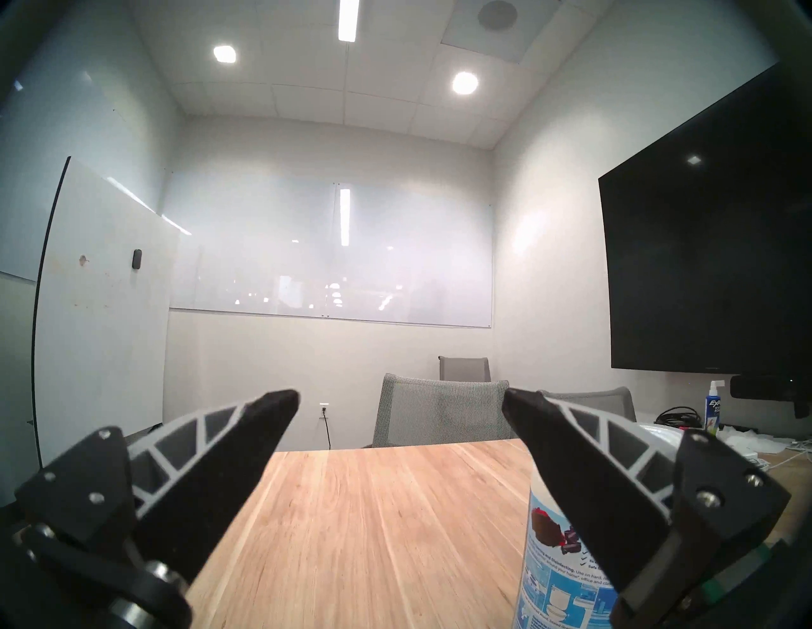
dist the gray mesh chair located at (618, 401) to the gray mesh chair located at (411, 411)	82.1 cm
